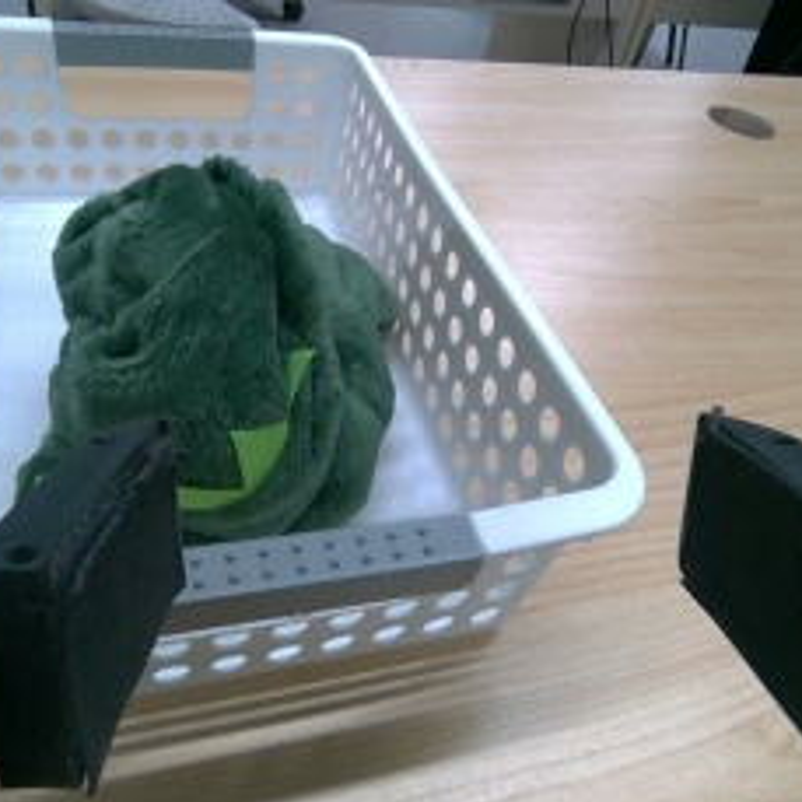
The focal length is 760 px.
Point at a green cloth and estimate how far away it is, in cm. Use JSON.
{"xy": [225, 309], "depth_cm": 16.7}
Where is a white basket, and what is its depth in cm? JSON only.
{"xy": [509, 474], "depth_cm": 21.9}
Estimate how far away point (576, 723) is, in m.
0.209
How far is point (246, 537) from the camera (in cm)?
19.9
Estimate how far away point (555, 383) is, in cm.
19.6
